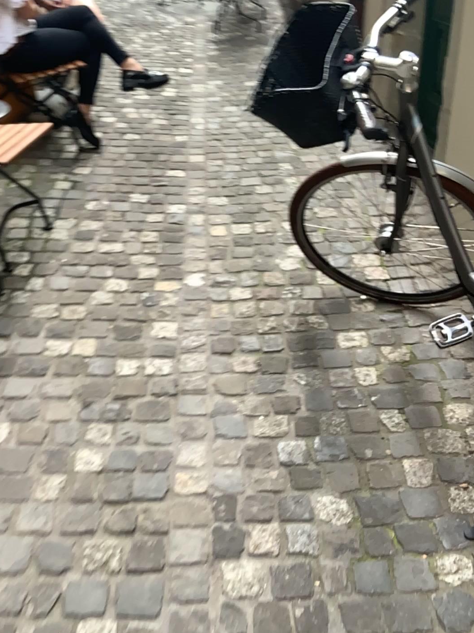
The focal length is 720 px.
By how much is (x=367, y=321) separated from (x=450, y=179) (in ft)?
2.01

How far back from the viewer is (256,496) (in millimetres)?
1915

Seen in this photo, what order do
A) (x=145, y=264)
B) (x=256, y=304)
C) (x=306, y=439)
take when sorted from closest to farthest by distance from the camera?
(x=306, y=439), (x=256, y=304), (x=145, y=264)

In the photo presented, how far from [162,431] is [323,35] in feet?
4.09

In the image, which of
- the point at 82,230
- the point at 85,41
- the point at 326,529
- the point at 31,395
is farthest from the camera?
the point at 85,41

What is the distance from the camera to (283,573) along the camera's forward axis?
171 centimetres

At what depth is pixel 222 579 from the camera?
1.70 metres

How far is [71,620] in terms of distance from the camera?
160 centimetres

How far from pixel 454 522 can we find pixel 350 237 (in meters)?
1.39

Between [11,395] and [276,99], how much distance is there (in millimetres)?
1194

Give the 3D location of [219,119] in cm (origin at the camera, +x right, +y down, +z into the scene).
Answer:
(-11, -122, 445)

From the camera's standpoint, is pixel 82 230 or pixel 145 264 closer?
pixel 145 264

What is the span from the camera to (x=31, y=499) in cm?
188

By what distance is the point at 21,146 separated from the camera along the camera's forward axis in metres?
2.81

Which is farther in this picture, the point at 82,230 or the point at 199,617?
the point at 82,230

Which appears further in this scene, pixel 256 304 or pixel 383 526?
pixel 256 304

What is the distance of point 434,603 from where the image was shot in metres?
1.63

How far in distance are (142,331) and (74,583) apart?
104 cm

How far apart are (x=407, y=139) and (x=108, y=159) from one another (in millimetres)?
2237

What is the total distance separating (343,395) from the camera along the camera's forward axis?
2246 millimetres

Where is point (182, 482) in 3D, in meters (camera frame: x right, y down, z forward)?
(-0.15, 0.45, 1.96)

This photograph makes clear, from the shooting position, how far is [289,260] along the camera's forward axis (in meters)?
2.95

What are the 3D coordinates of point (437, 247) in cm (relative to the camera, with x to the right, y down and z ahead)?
(68, -23, 243)
